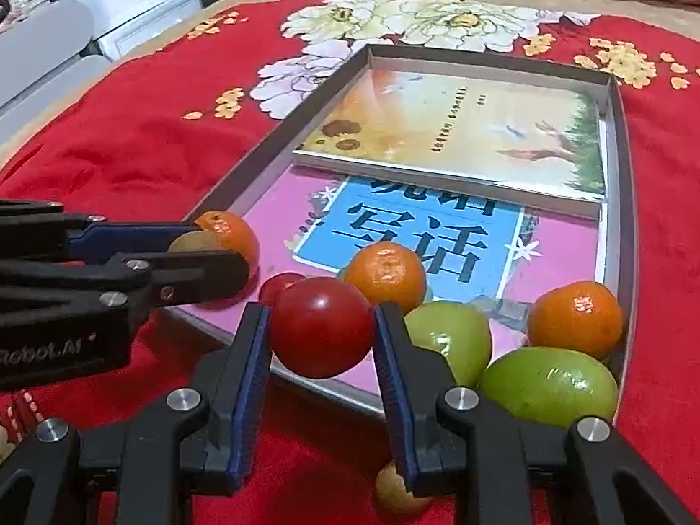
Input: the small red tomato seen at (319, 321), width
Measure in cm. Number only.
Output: 2.6
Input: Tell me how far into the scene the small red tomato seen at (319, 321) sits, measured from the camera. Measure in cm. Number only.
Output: 10.4
